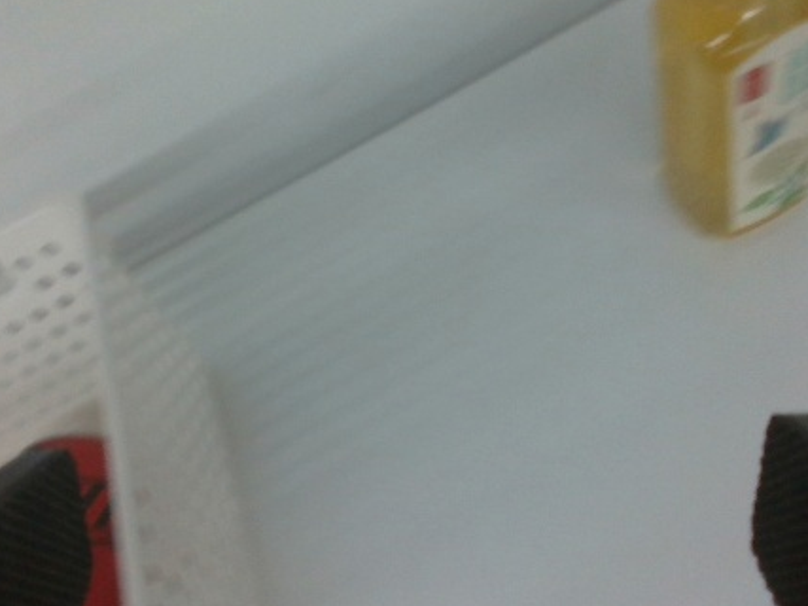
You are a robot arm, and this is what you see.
Work out how the tool tip must move in its own frame to touch the juice bottle located at column 744, row 86. Use a full sentence. I can touch the juice bottle located at column 744, row 86 with my fingertips by moving 14 centimetres right, 2 centimetres up and 25 centimetres forward.
